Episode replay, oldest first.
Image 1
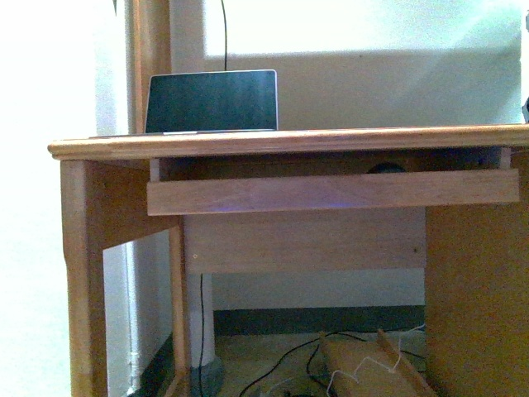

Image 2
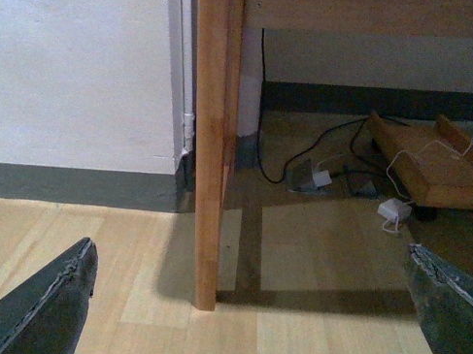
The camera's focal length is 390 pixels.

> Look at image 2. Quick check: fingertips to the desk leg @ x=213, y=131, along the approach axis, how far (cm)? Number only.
38.3
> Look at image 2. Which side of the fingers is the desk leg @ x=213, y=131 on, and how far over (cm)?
1.1 left
